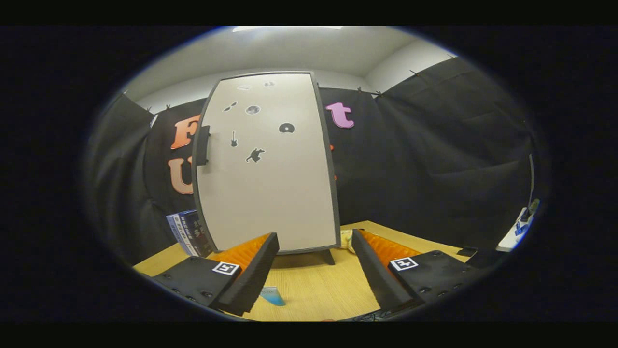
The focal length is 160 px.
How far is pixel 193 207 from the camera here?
2.529 ft

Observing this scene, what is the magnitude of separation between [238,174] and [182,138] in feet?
2.802

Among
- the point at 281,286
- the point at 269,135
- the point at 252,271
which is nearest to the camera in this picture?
the point at 252,271

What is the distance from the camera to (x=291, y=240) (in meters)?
0.367

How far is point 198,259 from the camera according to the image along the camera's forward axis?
73 mm

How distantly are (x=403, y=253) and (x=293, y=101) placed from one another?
1.586 ft

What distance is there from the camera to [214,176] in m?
0.361

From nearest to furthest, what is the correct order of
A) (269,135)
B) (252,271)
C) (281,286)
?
(252,271) < (281,286) < (269,135)

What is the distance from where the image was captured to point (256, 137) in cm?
39.1

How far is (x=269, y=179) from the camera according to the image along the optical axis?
38.1cm

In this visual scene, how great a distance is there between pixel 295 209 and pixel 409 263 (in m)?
0.325

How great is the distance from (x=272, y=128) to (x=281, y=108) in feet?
0.261

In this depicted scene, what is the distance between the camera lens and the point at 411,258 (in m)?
0.076

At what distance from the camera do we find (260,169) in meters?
0.382

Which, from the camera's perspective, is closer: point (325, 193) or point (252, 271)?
point (252, 271)

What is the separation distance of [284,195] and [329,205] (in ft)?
0.376

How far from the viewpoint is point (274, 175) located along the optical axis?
0.384 metres

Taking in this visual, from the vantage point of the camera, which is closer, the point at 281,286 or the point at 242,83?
the point at 281,286

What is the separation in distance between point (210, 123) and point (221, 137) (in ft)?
0.231

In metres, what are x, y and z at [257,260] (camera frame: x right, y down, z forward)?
(-0.040, 0.066, 0.095)

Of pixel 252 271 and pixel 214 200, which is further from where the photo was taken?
pixel 214 200

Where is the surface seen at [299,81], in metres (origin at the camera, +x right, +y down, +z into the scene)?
(-0.044, -0.374, 0.429)

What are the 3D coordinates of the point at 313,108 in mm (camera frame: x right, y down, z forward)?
(2, -239, 421)
